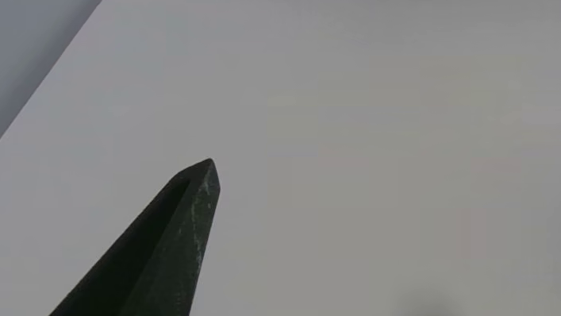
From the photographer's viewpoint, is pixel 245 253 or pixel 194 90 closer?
pixel 245 253

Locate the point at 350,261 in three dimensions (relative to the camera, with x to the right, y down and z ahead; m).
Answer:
(0.030, 0.044, 0.215)

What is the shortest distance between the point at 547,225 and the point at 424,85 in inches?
4.83

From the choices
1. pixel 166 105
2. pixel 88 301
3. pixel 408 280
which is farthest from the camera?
pixel 166 105

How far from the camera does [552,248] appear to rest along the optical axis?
0.195 meters

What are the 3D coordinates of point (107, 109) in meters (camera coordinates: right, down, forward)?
(-0.107, -0.030, 0.350)

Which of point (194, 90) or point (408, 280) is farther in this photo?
point (194, 90)

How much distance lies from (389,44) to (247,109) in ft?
0.346

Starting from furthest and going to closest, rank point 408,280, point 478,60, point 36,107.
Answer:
1. point 36,107
2. point 478,60
3. point 408,280

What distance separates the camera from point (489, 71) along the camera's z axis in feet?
0.972

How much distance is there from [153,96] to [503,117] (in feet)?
0.718

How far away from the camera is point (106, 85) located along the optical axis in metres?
0.374

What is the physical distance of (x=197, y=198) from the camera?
0.361ft

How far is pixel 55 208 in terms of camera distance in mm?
286

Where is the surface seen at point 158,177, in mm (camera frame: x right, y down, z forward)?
(-63, 11, 287)

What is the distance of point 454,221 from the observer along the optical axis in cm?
21.8

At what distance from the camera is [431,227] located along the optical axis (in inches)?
8.57

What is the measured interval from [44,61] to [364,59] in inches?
9.85

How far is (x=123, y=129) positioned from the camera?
0.329m

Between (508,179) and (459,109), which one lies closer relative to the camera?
(508,179)

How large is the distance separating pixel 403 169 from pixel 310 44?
5.74 inches

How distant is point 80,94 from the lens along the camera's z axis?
37.2 centimetres

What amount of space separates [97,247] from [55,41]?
24.9 centimetres
